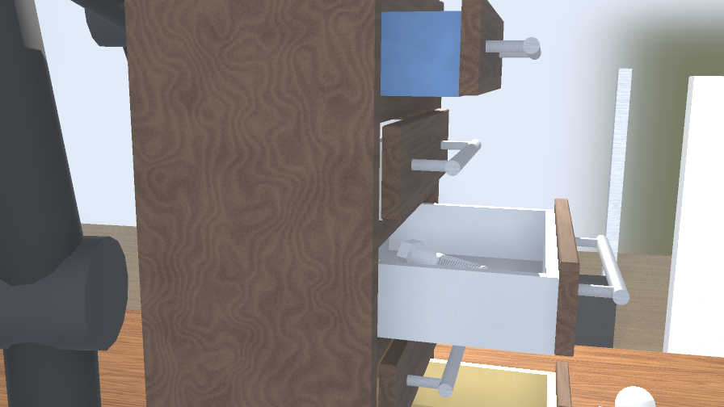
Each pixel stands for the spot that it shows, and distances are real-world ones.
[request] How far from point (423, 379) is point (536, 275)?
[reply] Roughly 13.2 cm.
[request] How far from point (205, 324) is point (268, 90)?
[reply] Roughly 16.9 cm.
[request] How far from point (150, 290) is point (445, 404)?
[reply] Roughly 36.1 cm.
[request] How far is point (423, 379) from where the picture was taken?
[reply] I'd say 51.7 cm.
